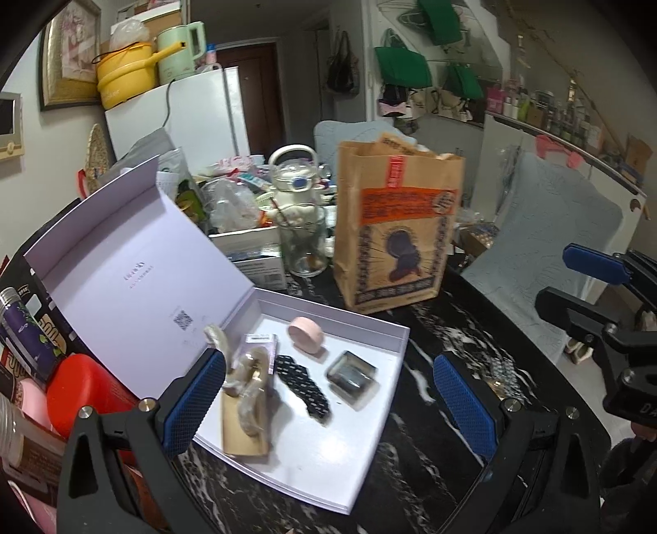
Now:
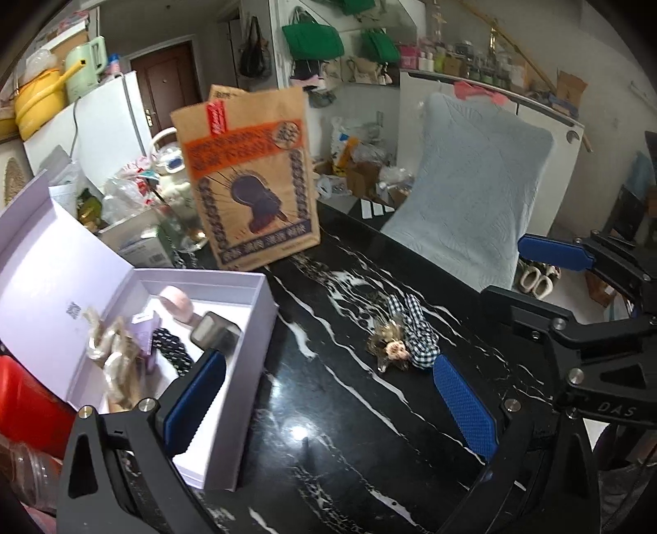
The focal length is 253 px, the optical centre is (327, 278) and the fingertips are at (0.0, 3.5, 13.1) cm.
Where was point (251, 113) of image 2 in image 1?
[424, 176]
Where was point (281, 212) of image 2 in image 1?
[418, 268]
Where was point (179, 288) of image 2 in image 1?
[313, 320]
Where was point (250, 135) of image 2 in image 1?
[417, 196]
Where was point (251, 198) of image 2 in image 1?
[399, 251]
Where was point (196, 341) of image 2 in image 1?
[333, 378]
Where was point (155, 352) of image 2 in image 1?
[274, 376]
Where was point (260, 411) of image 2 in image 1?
[383, 444]
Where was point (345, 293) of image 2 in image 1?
[457, 349]
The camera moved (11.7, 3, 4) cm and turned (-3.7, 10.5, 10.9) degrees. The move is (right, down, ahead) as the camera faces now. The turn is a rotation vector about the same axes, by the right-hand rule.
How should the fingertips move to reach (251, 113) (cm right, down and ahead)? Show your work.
Same point in image 1: (424, 176)
Lens distortion: too large to triangulate
Depth ≈ 21.7 cm
Right of the camera ≈ -8.0 cm
Down from the camera ≈ -17.4 cm
From the fingertips = (right, down, depth) − fingertips = (-8.0, -17.4, 21.7) − (0.0, 3.5, 13.1) = (-8.0, -20.9, 8.6) cm
Would closing now pinch that exact spot? no
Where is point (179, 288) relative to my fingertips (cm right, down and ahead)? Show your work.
Same point in image 1: (313, 320)
Lens distortion: too large to triangulate
Depth ≈ 30.2 cm
Right of the camera ≈ -20.1 cm
Down from the camera ≈ 1.4 cm
From the fingertips = (right, down, depth) − fingertips = (-20.1, 1.4, 30.2) − (0.0, 3.5, 13.1) = (-20.1, -2.1, 17.1) cm
Would closing now pinch that exact spot? no
